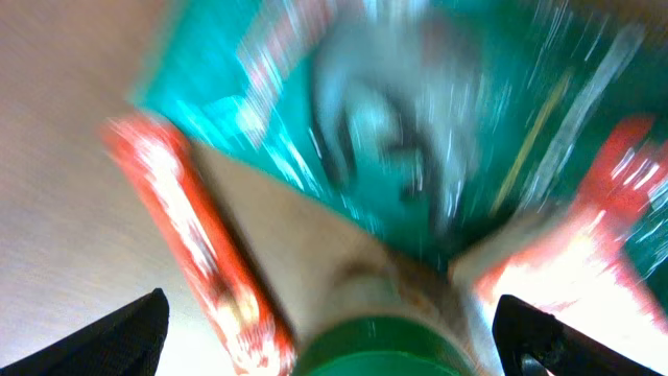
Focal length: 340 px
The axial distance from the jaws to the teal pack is 0.088 m.
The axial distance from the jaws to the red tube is 0.069 m.
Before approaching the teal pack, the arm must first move 0.041 m to the right and 0.030 m up.
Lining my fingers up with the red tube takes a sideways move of 0.065 m to the left.
